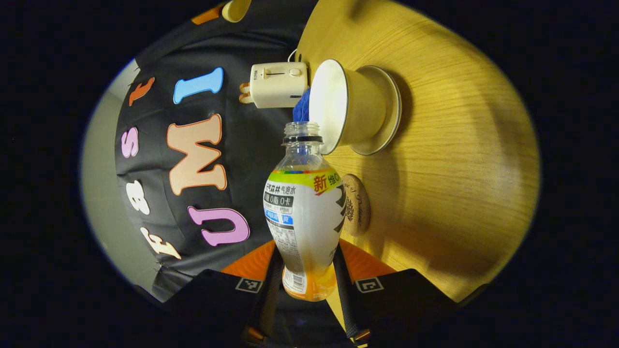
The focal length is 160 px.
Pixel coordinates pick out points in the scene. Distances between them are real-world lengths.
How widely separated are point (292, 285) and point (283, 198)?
0.101 meters

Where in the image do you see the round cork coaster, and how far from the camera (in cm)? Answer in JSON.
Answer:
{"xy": [358, 205], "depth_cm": 17.8}

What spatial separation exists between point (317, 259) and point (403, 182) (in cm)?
9.3

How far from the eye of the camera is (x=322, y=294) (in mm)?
106

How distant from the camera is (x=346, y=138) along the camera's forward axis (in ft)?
0.324

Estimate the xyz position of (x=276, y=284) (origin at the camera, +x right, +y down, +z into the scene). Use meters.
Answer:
(-0.022, 0.082, 0.079)

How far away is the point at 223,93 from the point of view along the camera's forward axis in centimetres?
53.8

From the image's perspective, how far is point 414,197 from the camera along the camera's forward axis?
0.319ft

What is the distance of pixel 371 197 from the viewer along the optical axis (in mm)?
158

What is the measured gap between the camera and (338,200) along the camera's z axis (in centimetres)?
9.1

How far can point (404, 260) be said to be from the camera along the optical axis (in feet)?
0.334

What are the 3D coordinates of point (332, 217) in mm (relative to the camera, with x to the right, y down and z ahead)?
(14, 27, 88)

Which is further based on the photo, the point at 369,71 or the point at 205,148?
the point at 205,148

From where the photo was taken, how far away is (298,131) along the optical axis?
0.319 feet

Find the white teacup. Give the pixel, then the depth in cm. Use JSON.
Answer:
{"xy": [349, 107], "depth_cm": 7.9}

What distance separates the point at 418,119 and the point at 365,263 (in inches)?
4.68

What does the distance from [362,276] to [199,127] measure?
0.775m

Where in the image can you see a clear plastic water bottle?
(303, 212)

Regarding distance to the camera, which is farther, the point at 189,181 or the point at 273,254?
the point at 189,181

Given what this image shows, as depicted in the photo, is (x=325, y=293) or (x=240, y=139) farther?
(x=240, y=139)
